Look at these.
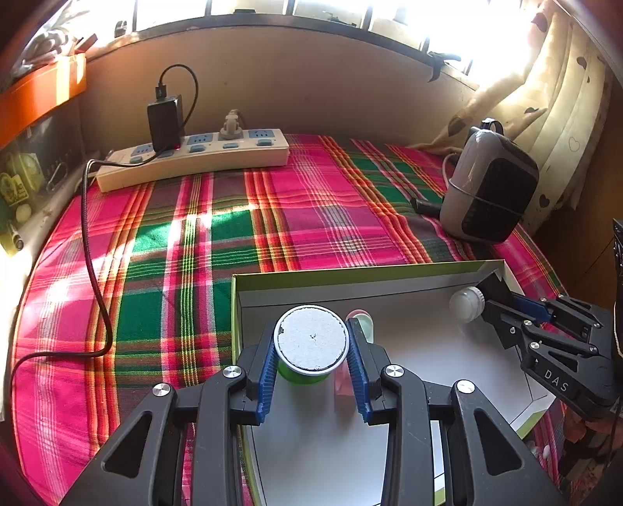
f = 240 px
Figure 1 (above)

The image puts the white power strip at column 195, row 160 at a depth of 24 cm.
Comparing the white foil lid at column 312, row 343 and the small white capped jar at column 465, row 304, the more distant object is the small white capped jar.
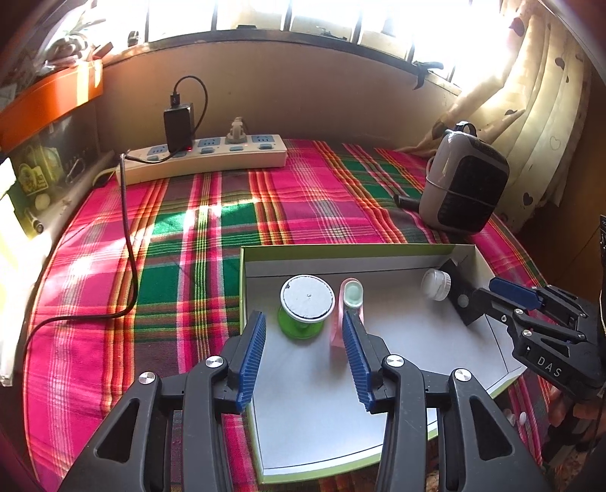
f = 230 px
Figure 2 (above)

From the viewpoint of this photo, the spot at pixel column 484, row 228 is 32 cm away.
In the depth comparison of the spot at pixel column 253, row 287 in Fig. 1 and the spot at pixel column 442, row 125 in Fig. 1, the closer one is the spot at pixel column 253, row 287 in Fig. 1.
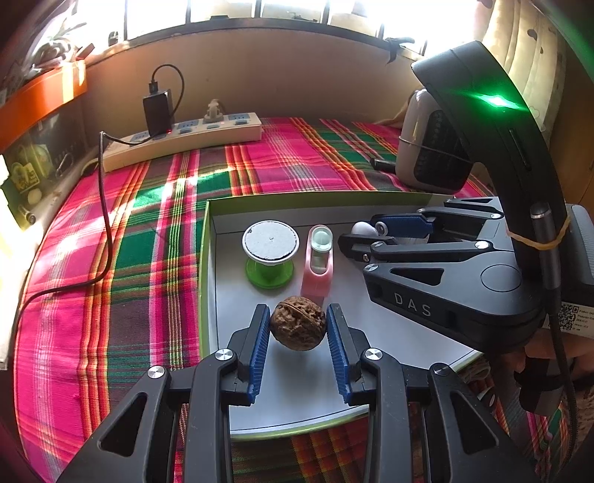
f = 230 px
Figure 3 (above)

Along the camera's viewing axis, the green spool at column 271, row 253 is 13 cm out.
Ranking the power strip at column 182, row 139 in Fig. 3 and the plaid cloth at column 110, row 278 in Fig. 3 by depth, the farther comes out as the power strip.
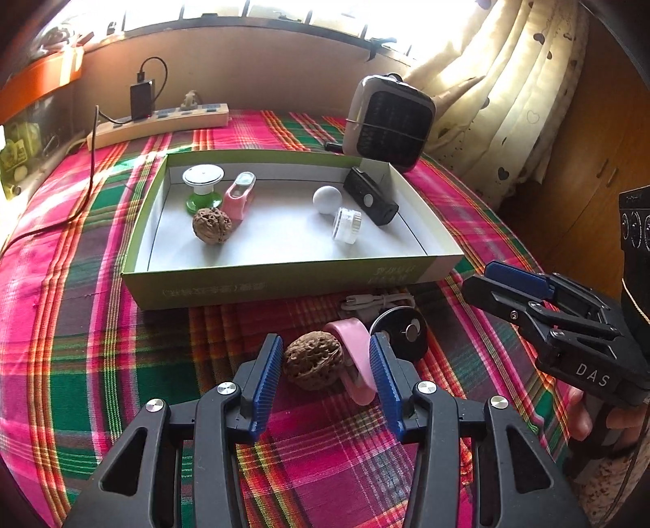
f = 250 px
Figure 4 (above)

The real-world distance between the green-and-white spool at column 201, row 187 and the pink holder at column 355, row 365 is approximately 16 cm.
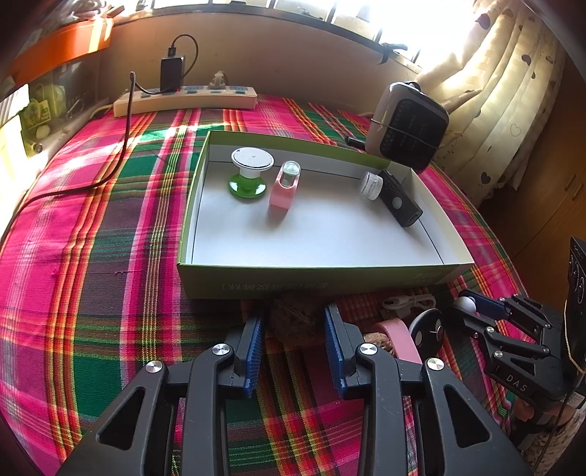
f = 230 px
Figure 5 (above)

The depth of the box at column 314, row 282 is 12 cm.
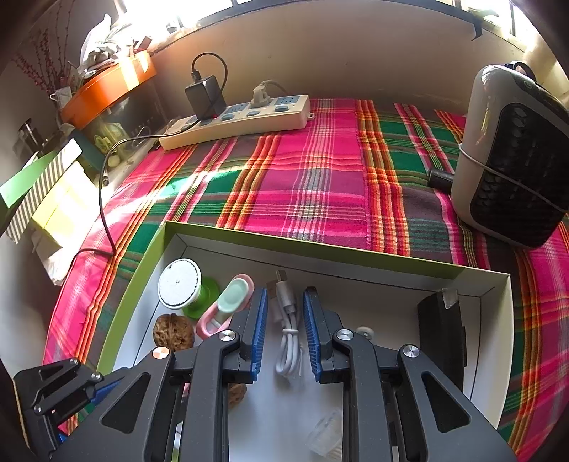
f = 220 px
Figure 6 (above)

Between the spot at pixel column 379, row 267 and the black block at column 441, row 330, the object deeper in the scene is the spot at pixel column 379, row 267.
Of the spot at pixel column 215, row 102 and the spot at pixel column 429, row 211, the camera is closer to the spot at pixel column 429, row 211.
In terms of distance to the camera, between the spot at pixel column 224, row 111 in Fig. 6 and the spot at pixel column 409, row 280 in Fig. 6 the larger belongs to the spot at pixel column 224, row 111 in Fig. 6.
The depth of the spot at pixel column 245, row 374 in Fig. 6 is 6 cm.
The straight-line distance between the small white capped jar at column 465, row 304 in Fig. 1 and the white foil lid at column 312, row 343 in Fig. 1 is 13 cm.
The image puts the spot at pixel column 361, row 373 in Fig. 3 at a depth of 7 cm.
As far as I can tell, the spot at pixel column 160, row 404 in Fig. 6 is 4 cm from the camera.
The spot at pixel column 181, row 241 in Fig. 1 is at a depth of 18 cm.
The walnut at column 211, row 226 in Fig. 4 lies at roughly 15 cm from the camera.
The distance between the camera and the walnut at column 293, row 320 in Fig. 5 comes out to 11 cm.
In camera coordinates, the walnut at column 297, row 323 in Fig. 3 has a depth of 11 cm.
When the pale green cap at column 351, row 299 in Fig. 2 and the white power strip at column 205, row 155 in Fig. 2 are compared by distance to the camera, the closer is the pale green cap.
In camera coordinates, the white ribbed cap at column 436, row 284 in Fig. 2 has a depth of 18 cm.
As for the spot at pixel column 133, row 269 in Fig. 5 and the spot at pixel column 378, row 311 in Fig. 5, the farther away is the spot at pixel column 378, row 311 in Fig. 5.
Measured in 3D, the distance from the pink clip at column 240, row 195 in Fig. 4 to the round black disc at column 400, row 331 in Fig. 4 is 16 cm.
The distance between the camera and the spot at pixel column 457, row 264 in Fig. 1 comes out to 16 cm.
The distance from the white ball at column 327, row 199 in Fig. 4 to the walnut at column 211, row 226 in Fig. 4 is 10 cm.
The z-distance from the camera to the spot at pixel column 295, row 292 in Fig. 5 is 13 cm.
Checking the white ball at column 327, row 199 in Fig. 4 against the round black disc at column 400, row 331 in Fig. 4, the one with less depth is the round black disc.
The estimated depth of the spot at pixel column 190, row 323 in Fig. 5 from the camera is 11 cm.
